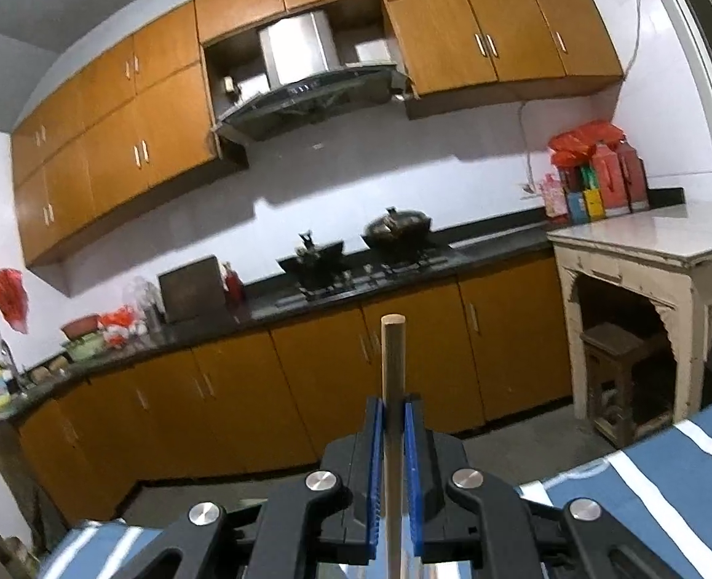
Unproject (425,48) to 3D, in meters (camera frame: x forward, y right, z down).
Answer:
(1.404, 0.273, -1.062)

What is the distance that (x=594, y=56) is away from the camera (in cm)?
132.1

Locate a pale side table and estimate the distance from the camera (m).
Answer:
(690, 256), 0.518 m

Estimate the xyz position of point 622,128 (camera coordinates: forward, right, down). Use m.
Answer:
(1.518, 1.381, -0.891)

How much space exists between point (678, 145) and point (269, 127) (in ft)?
6.318

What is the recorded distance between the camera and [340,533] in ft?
0.204

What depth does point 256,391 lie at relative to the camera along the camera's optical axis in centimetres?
151.5

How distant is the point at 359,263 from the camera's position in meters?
1.924

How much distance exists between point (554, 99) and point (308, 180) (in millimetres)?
1434

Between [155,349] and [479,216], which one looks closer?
[155,349]

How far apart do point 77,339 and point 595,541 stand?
253.9 cm

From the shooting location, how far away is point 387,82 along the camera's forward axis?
60.28 inches

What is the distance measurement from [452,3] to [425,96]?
518 millimetres

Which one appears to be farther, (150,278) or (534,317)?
(150,278)

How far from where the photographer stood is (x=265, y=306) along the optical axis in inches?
64.76

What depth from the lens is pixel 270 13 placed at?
1420 mm

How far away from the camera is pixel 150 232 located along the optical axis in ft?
6.648

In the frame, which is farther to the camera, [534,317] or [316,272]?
[316,272]
